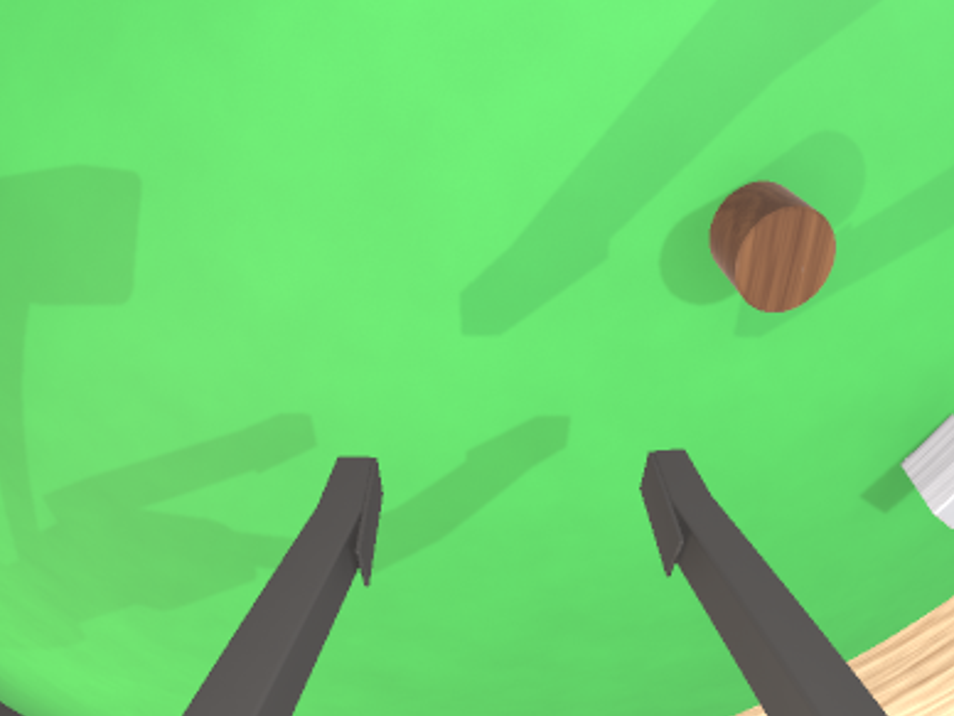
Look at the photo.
To get the tool pointing straight at the cube at 952,473, which way do I go and by how much, in m? Roughly is fine. -> 0.19 to the right / 0.04 down
Does the cylinder at 773,247 lie closer than 0.04m to the tips of the claw? True or false? -> false
what's the forward distance to the cube at 952,473 from the fingertips along the tool axis
In m, please. Roughly is fine. Digits only. -> 0.01
Let me know the depth of pixel 879,399. In m, please. Roughly is fine. Digits only. -> 0.18
